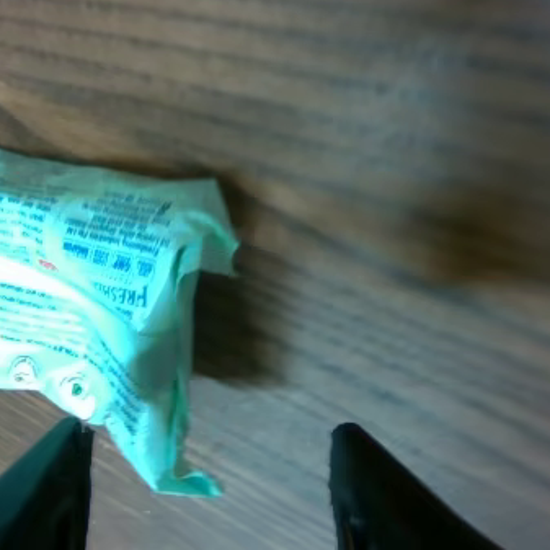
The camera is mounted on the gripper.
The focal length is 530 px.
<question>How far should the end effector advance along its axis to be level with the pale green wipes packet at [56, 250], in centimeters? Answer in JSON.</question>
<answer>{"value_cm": 3}</answer>
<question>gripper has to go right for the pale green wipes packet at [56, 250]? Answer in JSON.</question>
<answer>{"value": false}</answer>
